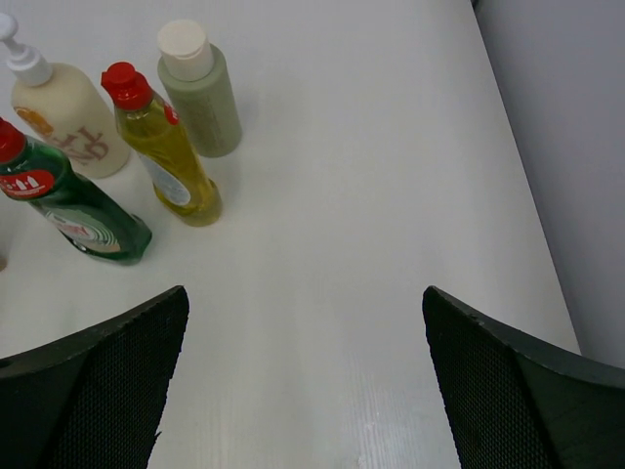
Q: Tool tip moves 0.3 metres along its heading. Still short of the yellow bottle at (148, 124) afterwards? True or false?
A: False.
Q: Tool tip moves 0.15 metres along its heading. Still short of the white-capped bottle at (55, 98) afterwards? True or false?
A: True.
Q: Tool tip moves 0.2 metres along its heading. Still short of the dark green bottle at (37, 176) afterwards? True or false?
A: False.
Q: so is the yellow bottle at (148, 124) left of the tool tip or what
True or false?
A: True.
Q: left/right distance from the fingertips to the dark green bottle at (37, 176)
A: 0.202 metres left.
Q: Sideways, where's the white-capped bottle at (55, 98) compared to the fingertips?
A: 0.243 metres left.
